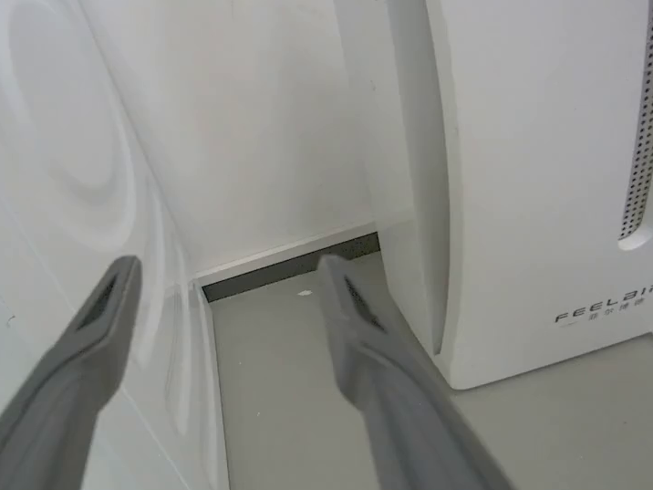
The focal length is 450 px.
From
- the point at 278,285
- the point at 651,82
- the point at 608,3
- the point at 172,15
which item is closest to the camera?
the point at 608,3

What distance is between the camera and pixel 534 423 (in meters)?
0.58

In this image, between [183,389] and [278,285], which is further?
[278,285]

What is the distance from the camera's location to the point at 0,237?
0.20 meters

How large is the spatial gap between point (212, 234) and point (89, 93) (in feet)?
1.18

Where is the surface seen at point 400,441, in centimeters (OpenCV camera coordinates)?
(1.1, 3.1, 7.5)

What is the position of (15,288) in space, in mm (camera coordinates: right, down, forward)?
(-160, 23, 204)

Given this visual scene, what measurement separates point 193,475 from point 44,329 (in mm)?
255

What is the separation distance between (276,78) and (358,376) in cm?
65.5

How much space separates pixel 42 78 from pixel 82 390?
1.177 ft

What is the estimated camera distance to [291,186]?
0.77m

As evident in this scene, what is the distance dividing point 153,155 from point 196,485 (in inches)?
19.04

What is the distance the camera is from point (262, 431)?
0.61 meters

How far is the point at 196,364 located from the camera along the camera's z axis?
1.825 feet

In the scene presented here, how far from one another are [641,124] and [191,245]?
0.61 m

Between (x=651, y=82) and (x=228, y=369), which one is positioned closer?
(x=651, y=82)

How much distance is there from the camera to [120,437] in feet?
0.91

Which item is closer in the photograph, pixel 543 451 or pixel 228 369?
pixel 543 451

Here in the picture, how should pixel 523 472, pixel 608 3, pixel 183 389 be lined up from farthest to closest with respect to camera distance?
pixel 523 472, pixel 183 389, pixel 608 3

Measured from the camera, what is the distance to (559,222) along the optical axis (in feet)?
1.56

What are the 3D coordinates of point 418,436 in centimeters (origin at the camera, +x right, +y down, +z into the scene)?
(1.4, 3.0, 7.4)

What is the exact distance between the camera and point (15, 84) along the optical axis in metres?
0.27

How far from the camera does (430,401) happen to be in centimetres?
7.9
